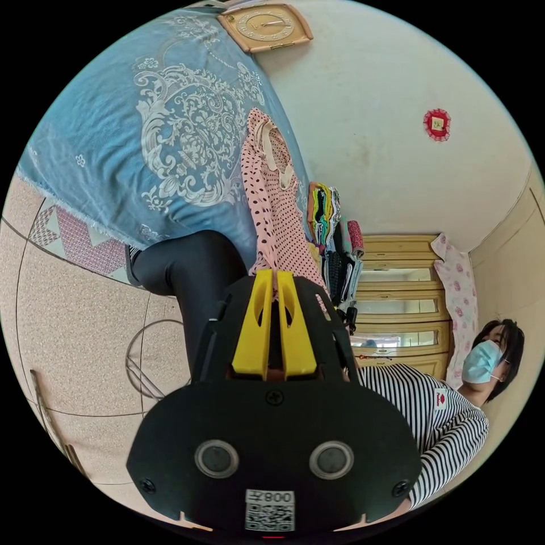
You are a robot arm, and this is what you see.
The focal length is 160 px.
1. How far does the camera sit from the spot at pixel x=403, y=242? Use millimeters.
1896 mm or so.
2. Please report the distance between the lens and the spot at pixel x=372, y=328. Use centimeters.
183.2 cm, roughly.
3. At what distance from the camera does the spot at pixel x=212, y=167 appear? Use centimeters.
Maybe 31.0 cm.
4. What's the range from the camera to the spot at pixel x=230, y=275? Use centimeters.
Looks like 32.5 cm.
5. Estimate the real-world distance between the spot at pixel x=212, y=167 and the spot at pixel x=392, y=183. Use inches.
Approximately 71.7 in.
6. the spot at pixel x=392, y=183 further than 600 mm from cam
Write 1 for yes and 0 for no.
1
